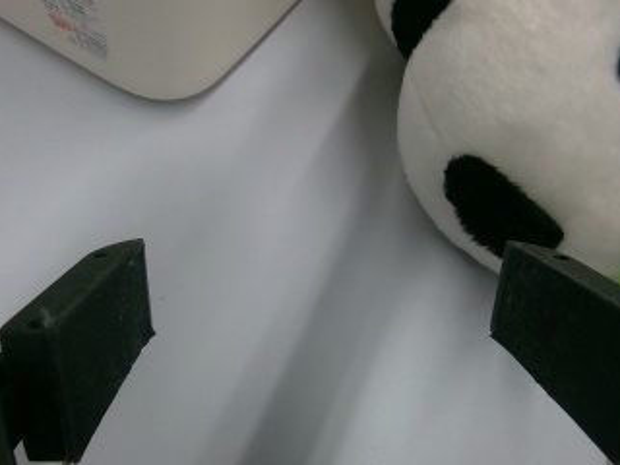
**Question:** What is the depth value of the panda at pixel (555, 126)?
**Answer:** 11.7cm.

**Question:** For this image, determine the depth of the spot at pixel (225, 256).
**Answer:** 16.9cm.

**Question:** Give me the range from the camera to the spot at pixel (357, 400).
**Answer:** 15.8cm.

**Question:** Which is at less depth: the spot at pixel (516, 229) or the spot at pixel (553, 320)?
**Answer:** The spot at pixel (553, 320).

